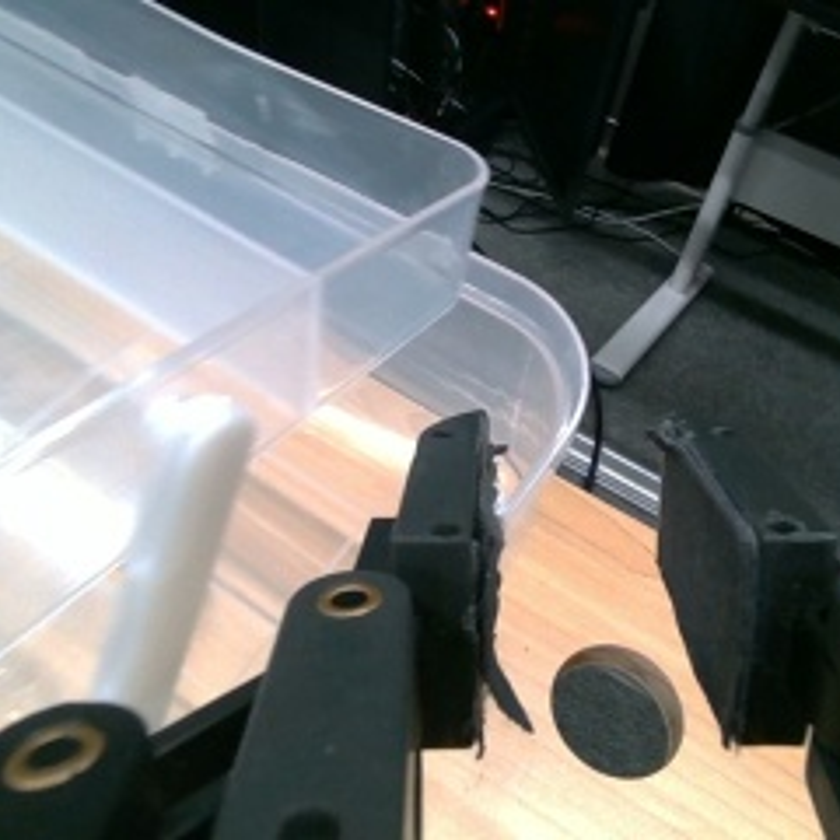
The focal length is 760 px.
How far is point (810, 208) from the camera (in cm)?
142.1
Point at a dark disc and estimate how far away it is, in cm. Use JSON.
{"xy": [614, 712], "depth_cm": 27.6}
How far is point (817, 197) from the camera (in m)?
1.400
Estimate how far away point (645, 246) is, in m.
1.763
